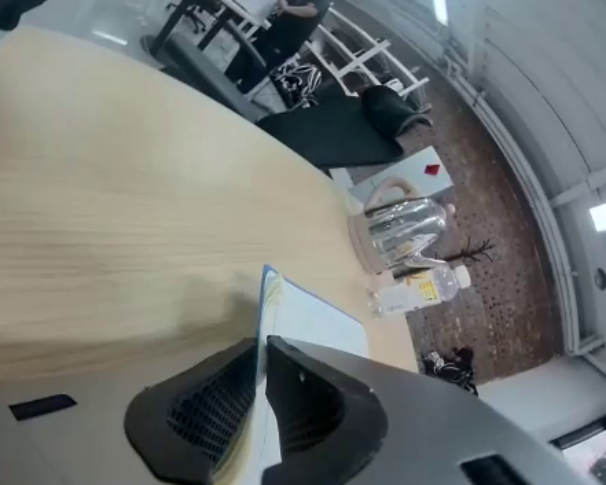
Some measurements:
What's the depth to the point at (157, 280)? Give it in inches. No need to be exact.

4 in, roughly.

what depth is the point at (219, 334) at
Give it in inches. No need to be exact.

Approximately 5 in.

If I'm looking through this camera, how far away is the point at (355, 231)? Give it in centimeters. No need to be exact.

I'd say 49 cm.

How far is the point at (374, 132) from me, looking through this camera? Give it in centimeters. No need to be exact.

62 cm.

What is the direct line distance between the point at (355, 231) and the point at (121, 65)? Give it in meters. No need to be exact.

It's about 0.50 m.

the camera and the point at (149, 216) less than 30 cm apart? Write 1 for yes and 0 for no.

1

